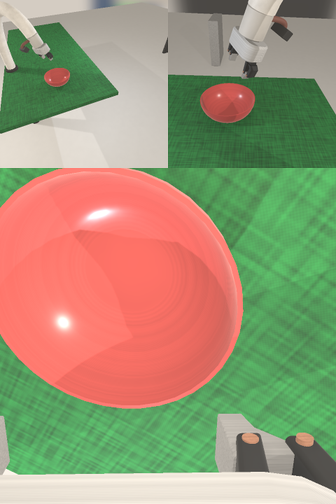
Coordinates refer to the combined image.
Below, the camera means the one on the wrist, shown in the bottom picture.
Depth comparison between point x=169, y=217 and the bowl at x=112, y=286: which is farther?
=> The bowl at x=112, y=286
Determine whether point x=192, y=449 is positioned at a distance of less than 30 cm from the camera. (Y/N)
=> N
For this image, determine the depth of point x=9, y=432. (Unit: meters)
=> About 0.40 m
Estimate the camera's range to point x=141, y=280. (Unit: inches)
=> About 11 in
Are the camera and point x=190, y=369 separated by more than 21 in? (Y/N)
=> N
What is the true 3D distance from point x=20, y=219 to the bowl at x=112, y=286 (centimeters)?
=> About 8 cm
